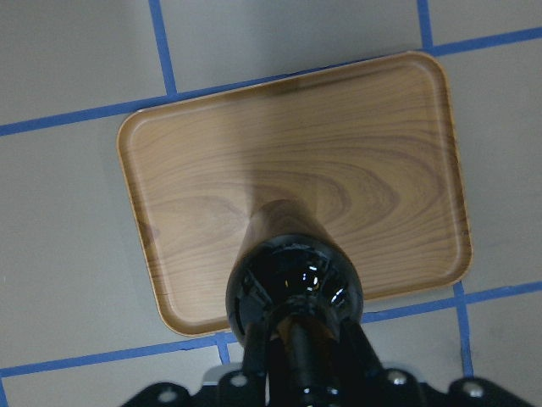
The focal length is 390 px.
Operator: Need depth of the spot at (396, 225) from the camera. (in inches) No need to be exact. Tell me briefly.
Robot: Approximately 15 in.
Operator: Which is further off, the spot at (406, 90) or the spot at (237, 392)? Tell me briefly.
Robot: I'd go with the spot at (406, 90).
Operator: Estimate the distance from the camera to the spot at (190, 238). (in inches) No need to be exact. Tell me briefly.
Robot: It's roughly 15 in from the lens.
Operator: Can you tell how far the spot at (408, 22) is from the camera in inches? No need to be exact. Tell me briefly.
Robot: Somewhere near 14 in.
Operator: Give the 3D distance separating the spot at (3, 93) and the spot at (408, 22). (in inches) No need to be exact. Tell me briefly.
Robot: I'd say 15 in.
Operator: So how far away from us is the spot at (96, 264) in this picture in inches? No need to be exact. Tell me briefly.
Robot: It's roughly 15 in from the lens.
